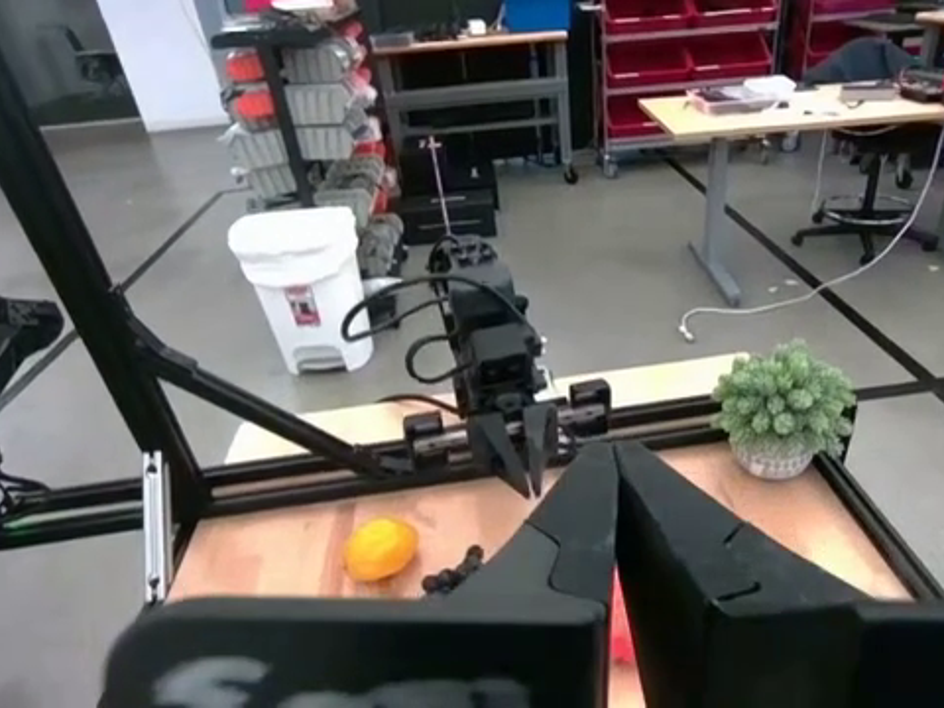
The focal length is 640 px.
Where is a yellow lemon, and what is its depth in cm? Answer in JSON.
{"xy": [380, 547], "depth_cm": 62.3}
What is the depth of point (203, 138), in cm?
559.8
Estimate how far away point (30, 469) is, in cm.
215.0
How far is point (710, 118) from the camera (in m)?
2.52
